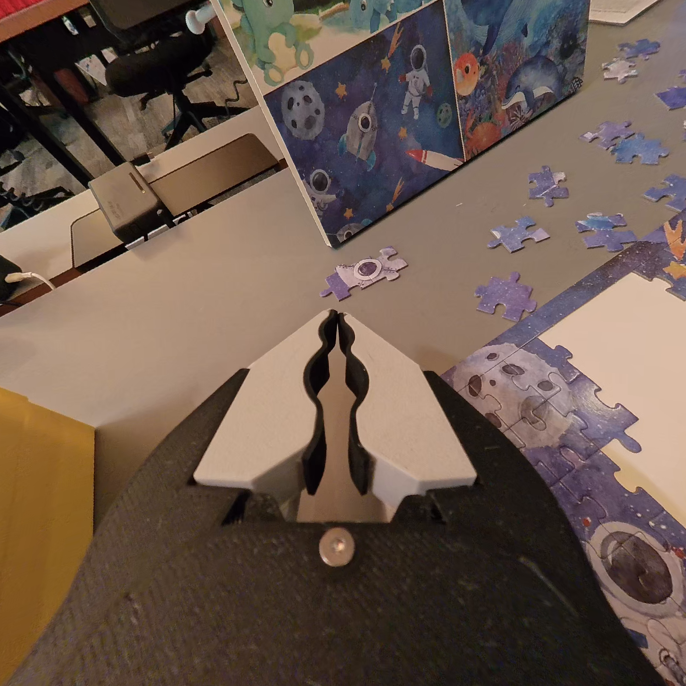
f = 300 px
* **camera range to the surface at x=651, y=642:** 11.8 cm.
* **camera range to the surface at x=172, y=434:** 7.4 cm.
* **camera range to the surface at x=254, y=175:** 34.4 cm.
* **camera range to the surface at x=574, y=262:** 20.7 cm.
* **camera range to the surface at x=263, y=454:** 7.0 cm.
